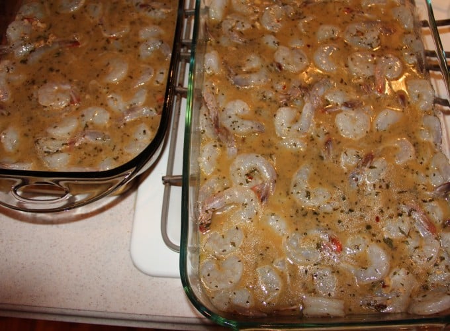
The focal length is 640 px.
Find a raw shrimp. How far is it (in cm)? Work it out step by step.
Position in the image: (218, 123)
Edges: (204, 88), (233, 155)
Span in the image = √((233 - 204)² + (155 - 88)²) = 73 px
True span ≈ 6.3 cm
Depth = focal length × true span / span in the image = 640 × 6.3 / 73 = 55.2 cm
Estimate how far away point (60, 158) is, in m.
0.550
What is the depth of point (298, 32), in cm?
59.2
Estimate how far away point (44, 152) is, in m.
0.555
